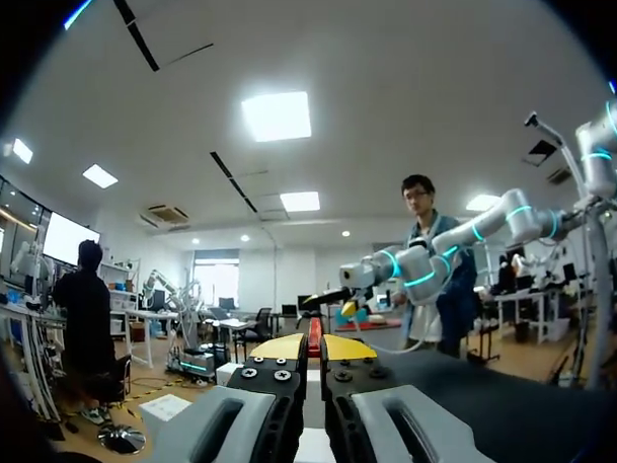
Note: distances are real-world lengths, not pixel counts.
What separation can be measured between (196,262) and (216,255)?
2.433 ft

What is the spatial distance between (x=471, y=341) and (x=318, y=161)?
3.835 metres

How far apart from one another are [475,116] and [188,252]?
726.2 centimetres

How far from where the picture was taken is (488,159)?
7.017 feet

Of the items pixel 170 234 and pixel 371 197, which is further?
pixel 170 234

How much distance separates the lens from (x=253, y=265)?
5.308m

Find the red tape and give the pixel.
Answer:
[314, 331]

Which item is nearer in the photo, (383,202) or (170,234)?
(383,202)

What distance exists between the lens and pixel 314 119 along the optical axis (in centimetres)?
190.8

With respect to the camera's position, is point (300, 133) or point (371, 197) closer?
point (300, 133)

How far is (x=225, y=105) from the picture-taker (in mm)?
1642

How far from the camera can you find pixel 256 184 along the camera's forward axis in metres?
3.006

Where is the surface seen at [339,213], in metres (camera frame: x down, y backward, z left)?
(-0.344, -3.992, -0.587)

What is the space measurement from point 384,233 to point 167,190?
4.540 meters

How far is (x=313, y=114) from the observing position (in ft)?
6.080

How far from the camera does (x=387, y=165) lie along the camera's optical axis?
2.616 meters

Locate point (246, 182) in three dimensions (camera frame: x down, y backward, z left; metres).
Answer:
(-0.702, -2.941, 0.886)

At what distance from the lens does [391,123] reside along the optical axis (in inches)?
74.66
